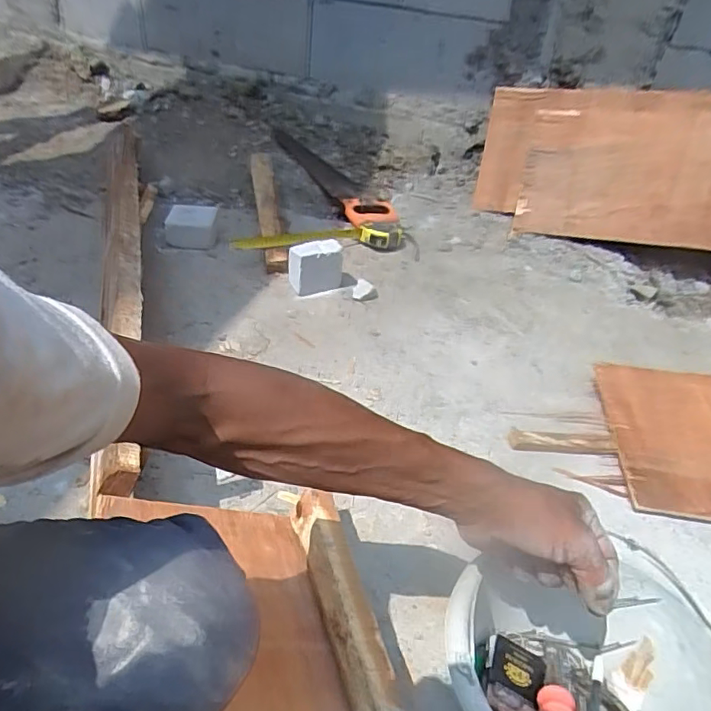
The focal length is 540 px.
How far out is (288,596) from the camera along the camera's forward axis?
1.997 feet

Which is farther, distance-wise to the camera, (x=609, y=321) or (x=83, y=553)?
(x=609, y=321)

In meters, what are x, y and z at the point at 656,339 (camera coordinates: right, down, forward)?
(0.627, -0.024, 1.220)

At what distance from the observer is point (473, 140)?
1692 millimetres

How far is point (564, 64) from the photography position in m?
1.522

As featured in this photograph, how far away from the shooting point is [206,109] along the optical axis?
1.994 metres

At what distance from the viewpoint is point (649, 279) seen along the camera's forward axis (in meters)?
1.487

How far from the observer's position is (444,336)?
3.734 ft

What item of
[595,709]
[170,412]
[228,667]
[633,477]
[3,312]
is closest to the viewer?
[3,312]

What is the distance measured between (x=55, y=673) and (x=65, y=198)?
1542 millimetres

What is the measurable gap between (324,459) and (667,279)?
56.42 inches

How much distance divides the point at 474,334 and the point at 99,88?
75.74 inches

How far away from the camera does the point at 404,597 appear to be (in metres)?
0.674

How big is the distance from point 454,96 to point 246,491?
1.358m

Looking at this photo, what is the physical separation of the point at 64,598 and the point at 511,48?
1650 mm

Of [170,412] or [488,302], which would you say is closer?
[170,412]

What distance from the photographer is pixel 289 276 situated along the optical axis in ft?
3.974

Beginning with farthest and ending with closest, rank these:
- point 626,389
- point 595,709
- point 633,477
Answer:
point 626,389, point 633,477, point 595,709

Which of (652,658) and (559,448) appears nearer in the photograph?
(652,658)

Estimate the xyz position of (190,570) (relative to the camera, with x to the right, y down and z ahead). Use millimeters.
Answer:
(-89, 115, 270)

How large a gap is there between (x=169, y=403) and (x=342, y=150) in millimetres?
1595

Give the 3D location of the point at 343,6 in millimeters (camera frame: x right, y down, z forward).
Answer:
(-52, -1071, 1840)

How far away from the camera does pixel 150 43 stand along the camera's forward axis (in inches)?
87.49
